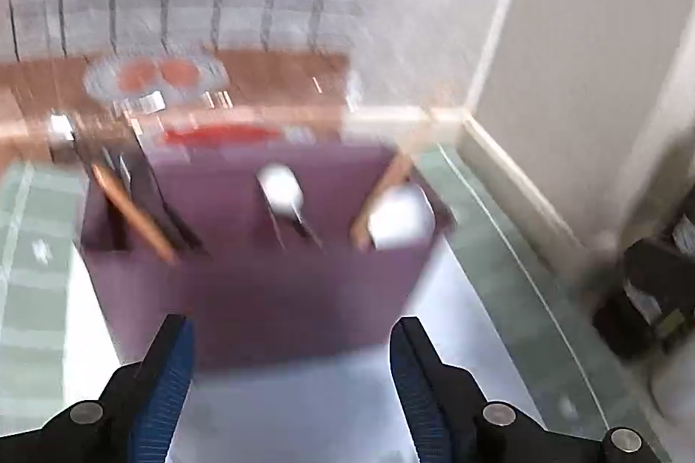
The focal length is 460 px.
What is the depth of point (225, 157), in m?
0.260
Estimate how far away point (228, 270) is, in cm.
20.1
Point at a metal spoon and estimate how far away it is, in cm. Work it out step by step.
Location: (278, 183)
Edges: (270, 163), (299, 233)
Size in the image = √((299 − 270)² + (233 − 163)²) = 76 px
True size ≈ 4.4 cm
Depth = focal length × true size ÷ size in the image = 460 × 4.4 ÷ 76 = 26.6 cm
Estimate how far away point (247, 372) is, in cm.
26.4
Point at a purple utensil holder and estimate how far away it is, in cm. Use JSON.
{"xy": [257, 300], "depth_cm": 21.9}
